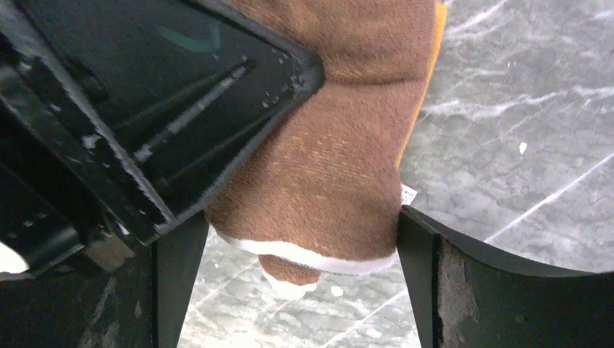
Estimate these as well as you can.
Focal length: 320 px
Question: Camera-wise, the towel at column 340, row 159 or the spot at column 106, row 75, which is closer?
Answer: spot at column 106, row 75

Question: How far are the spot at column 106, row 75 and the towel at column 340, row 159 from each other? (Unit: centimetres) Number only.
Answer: 7.6

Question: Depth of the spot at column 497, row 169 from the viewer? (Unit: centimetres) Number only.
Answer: 16.5

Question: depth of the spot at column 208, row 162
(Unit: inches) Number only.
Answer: 3.5

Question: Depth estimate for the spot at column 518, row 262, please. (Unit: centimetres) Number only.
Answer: 7.7

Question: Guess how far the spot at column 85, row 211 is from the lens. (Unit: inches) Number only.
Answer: 2.6

